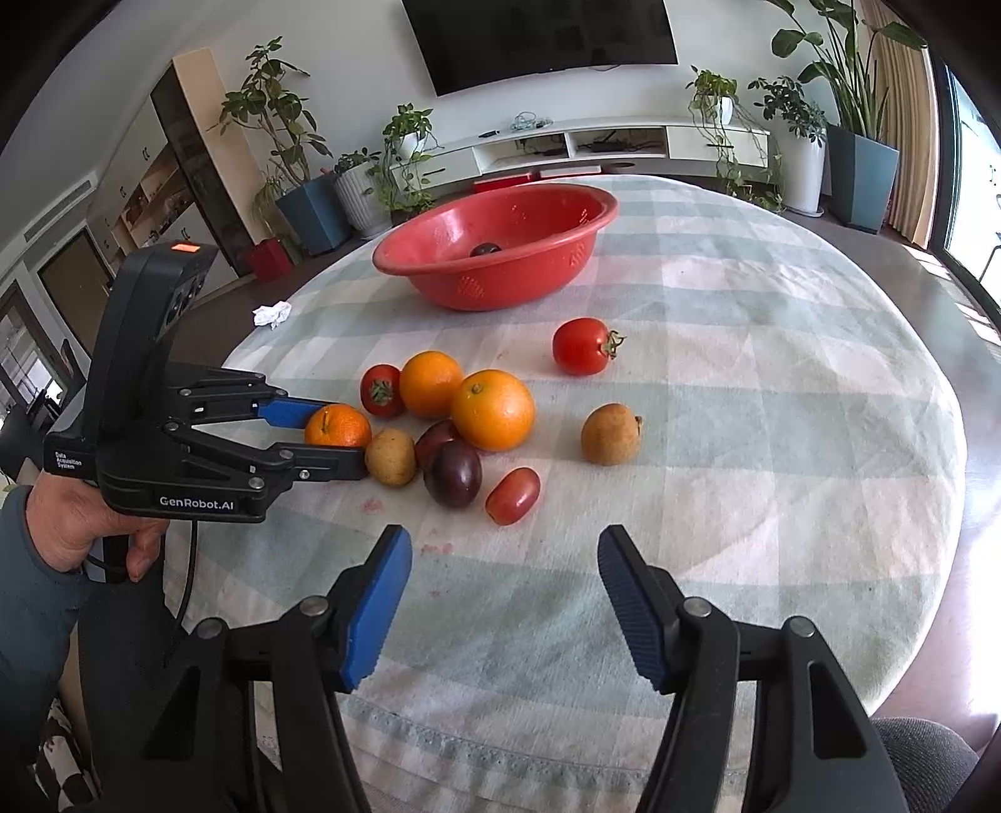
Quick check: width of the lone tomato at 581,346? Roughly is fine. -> 3 centimetres
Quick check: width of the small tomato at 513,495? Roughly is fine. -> 2 centimetres
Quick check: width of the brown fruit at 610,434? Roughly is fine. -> 3 centimetres
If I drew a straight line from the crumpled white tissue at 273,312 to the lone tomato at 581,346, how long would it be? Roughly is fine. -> 37 centimetres
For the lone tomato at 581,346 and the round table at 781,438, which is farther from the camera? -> the lone tomato
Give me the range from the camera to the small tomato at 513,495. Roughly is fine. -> 16 centimetres
